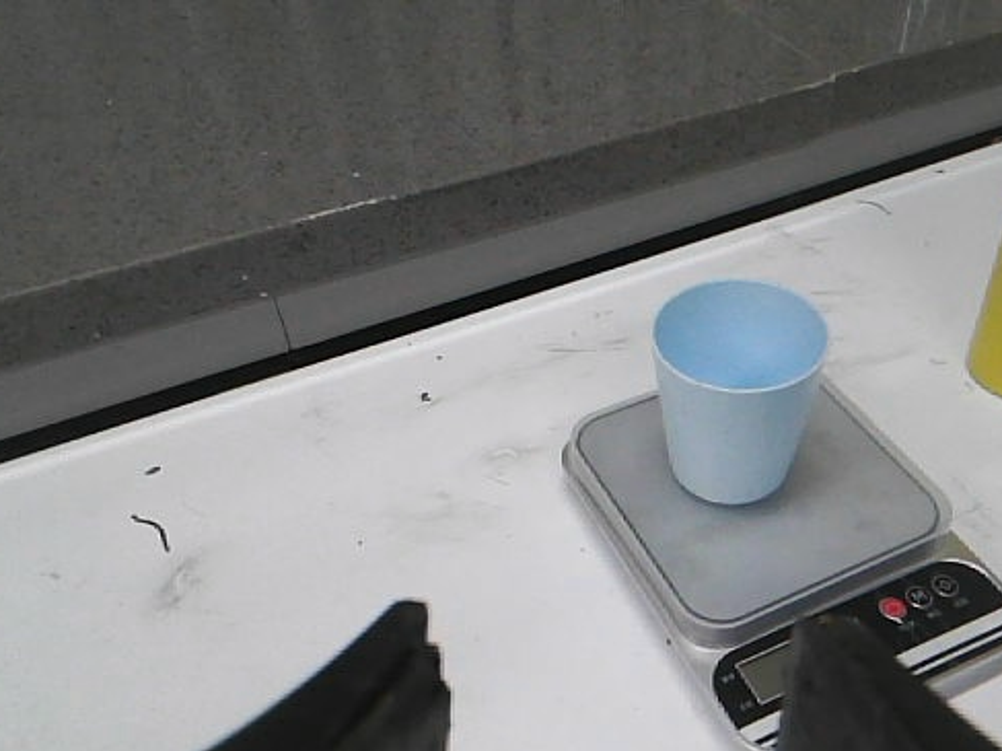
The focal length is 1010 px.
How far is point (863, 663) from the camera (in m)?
0.102
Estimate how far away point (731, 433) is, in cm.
41.8
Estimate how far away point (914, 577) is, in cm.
45.2
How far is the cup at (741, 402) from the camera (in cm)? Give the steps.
Real size ~ 9.9 cm
Edge pixels: (741, 280), (741, 503)
Apparent size = 503 - 280 = 223 px
Depth = focal length * real size / apparent size = 1010 * 9.9 / 223 = 44.8 cm
